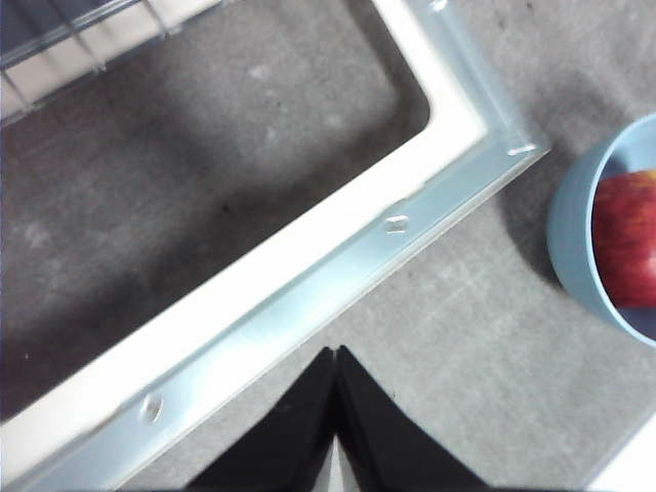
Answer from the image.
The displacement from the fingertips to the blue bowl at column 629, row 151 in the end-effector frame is 16.8 centimeters to the right, 2.8 centimeters up and 16.5 centimeters forward.
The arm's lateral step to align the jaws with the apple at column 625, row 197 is 14.2 centimeters to the right.
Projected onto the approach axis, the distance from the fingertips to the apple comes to 11.9 centimeters.
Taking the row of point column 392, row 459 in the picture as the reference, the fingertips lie above it.
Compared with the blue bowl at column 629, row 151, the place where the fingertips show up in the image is lower.
